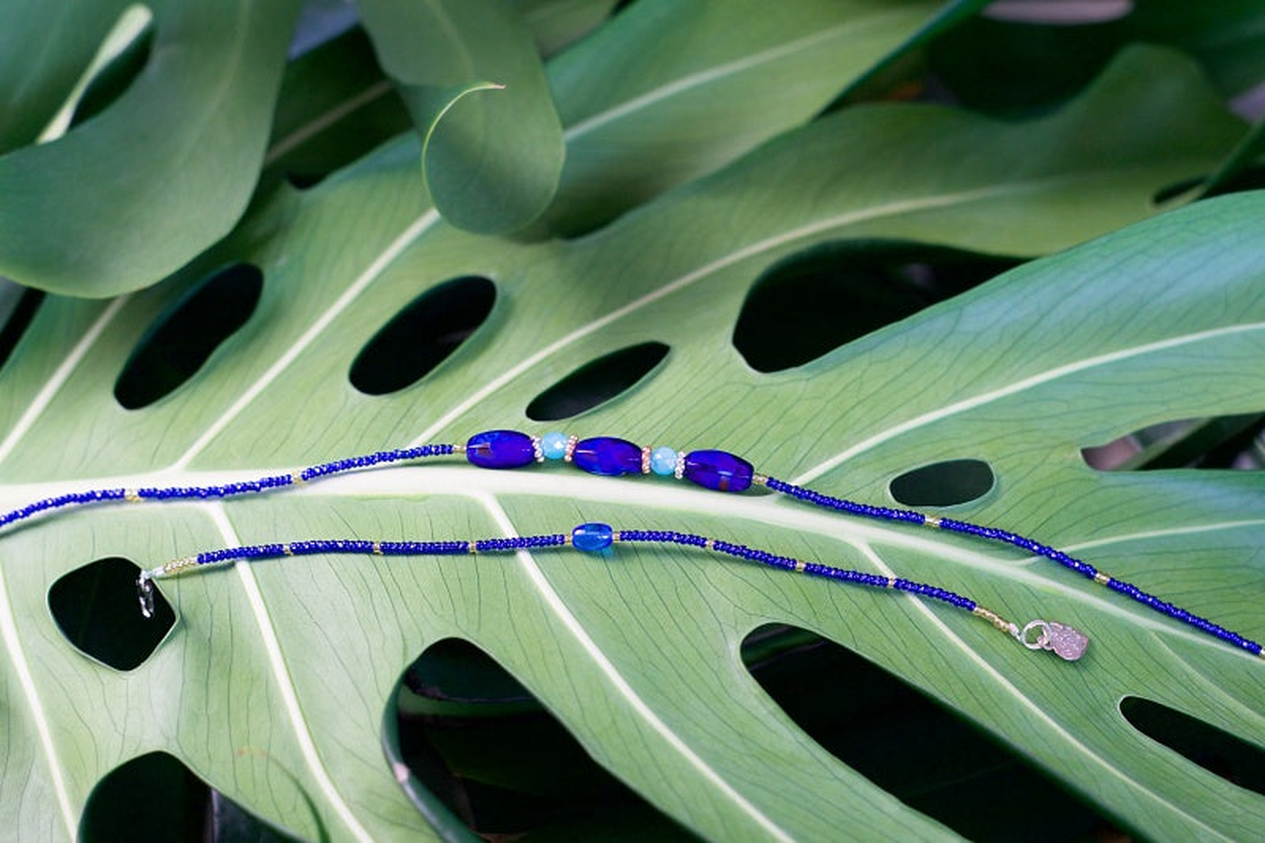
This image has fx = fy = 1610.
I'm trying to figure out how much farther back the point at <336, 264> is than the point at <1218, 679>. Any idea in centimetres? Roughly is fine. Approx. 6 centimeters.
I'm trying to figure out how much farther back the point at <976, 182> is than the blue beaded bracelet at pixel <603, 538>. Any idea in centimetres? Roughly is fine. Approx. 5 centimeters.
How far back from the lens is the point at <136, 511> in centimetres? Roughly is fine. Approx. 33 centimeters.
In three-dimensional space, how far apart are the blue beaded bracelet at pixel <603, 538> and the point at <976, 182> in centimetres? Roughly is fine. Approx. 13 centimeters.
